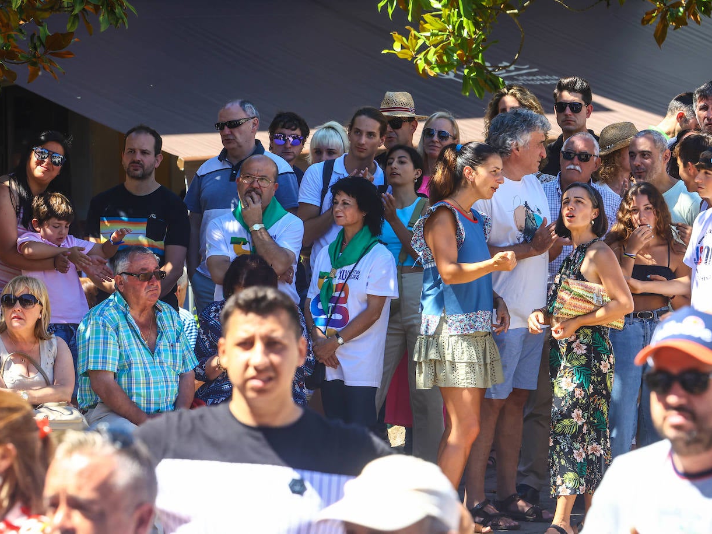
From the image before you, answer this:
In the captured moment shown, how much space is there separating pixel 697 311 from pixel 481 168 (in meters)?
4.72

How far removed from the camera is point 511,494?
9908 millimetres

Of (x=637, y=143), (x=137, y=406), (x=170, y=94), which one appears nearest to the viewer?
(x=137, y=406)

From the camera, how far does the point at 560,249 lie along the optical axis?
408 inches

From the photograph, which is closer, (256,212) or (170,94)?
(256,212)

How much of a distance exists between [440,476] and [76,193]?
16.8m

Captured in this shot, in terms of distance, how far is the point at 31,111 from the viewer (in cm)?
2132

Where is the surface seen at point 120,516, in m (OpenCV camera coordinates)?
(-0.54, 0.57, 4.42)

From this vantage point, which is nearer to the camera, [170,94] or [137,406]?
[137,406]

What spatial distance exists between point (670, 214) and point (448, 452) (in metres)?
2.28

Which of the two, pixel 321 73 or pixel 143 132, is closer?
pixel 143 132

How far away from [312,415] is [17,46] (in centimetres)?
604

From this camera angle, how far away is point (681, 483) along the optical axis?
4345 mm

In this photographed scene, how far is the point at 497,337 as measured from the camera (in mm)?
9892

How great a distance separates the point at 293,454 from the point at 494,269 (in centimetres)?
390

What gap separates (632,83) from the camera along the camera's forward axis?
49.3 ft

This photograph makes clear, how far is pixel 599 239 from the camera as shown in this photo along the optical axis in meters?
9.42

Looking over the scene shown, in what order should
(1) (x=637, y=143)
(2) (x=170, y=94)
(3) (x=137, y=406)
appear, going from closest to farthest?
1. (3) (x=137, y=406)
2. (1) (x=637, y=143)
3. (2) (x=170, y=94)

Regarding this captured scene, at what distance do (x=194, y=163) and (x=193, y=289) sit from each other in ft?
6.72

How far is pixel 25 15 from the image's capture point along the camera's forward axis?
10.5 m

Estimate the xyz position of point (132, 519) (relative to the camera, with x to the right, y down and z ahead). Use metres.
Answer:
(-0.52, 0.58, 4.45)

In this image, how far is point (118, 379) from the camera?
8.94 meters

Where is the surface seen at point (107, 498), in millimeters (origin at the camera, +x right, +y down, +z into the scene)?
(-573, 533, 4436)
